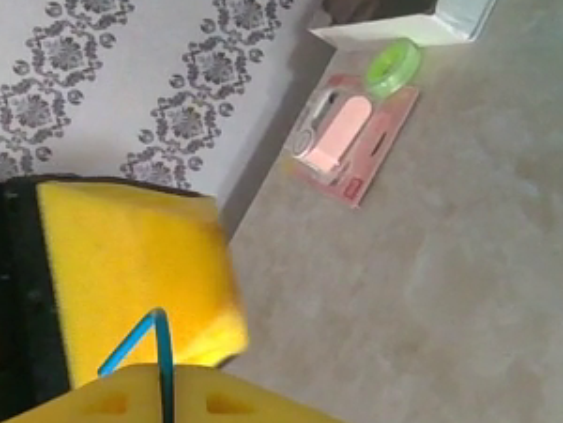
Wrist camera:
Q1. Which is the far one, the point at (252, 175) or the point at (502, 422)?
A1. point at (252, 175)

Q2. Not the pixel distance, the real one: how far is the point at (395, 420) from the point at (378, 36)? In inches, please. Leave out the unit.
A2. 11.3

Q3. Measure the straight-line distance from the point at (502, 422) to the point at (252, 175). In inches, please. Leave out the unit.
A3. 16.4

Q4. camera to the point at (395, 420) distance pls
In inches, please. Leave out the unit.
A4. 16.3

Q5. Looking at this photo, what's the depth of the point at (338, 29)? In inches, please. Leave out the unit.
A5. 23.3

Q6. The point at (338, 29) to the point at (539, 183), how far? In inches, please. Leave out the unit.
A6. 9.7

